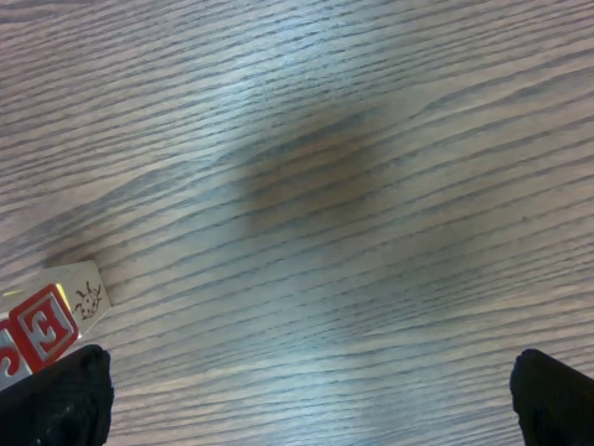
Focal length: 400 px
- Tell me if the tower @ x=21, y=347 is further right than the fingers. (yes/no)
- no
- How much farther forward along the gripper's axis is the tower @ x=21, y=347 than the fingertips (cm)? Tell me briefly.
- 5.0 cm forward.
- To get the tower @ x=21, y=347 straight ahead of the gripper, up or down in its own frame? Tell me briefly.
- The gripper should go down.
